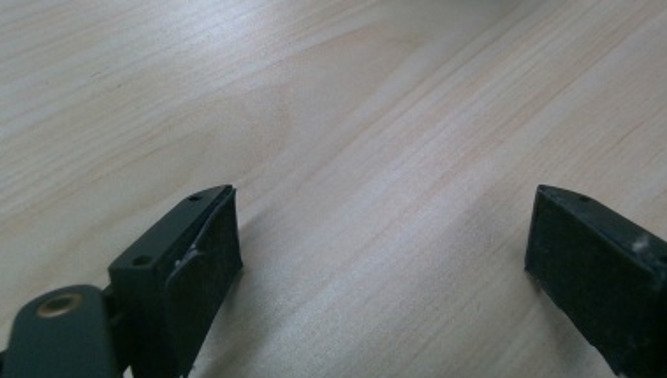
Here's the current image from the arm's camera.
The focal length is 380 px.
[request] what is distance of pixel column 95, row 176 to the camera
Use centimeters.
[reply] Around 11.8 centimeters.
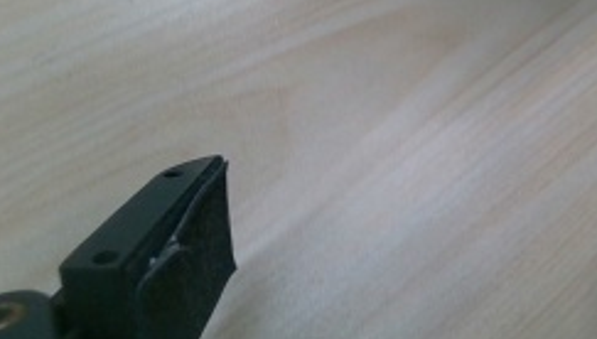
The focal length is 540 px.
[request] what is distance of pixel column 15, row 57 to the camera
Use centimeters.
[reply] Around 15.5 centimeters.
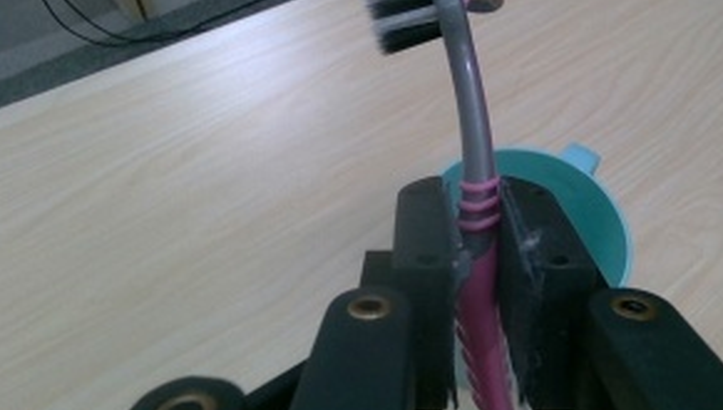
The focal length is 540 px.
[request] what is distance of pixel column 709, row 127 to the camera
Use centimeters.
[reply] Around 37.8 centimeters.
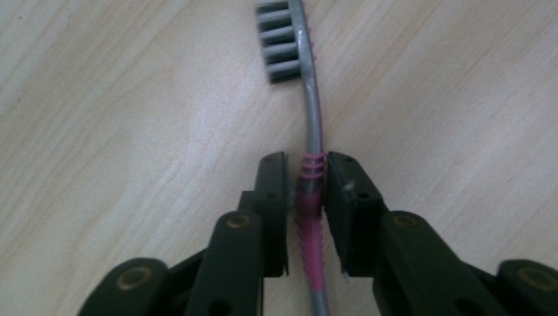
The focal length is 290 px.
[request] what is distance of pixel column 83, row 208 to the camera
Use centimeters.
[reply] Around 11.1 centimeters.
